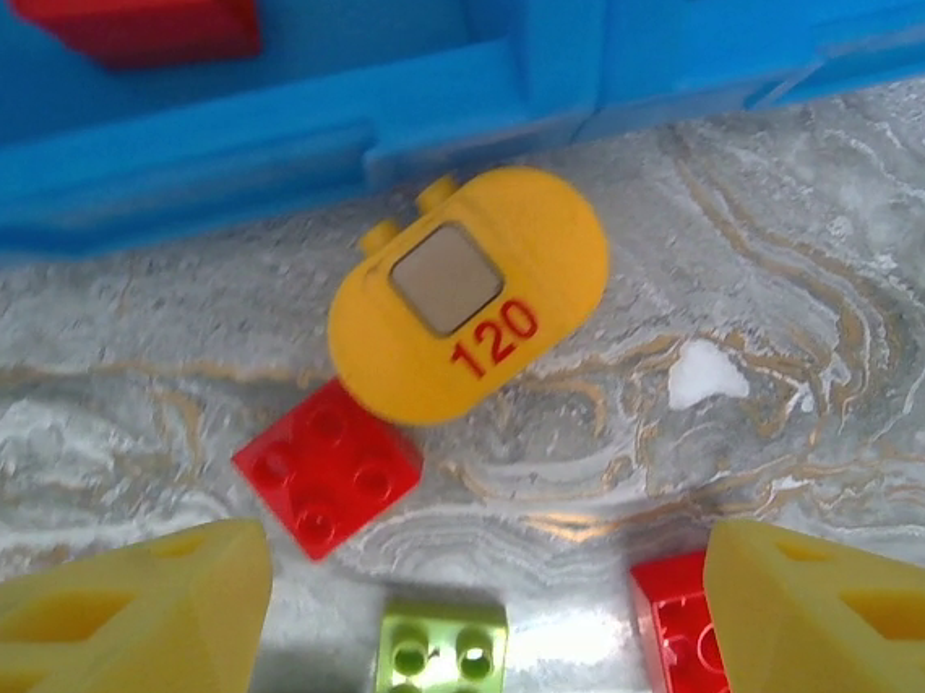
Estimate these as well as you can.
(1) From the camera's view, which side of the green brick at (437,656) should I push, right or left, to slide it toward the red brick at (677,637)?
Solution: left
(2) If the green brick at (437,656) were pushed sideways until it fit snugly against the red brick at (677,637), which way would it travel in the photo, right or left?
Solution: right
